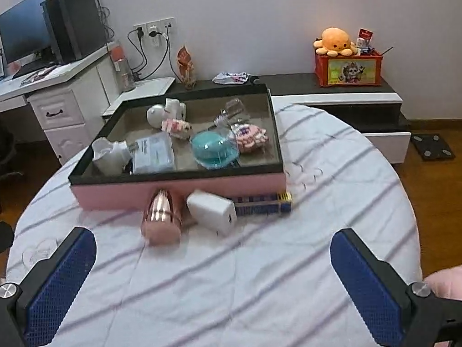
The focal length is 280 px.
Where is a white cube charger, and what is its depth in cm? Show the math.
Position in the image: (215, 212)
Opposite edges: (186, 203), (236, 221)
Size in pixels = √((236 − 186)² + (221 − 203)²) = 53 px
Actual size ≈ 5.9 cm
Distance from the camera = focal length × actual size / size in pixels = 280 × 5.9 / 53 = 31.2 cm
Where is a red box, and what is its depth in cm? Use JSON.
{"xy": [356, 70], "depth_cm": 119.2}
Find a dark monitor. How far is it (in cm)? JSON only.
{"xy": [23, 27], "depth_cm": 134.8}
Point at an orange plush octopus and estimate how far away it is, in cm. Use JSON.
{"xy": [334, 44], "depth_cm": 115.7}
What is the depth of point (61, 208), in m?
0.379
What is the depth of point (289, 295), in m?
0.226
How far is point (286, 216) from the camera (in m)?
0.307
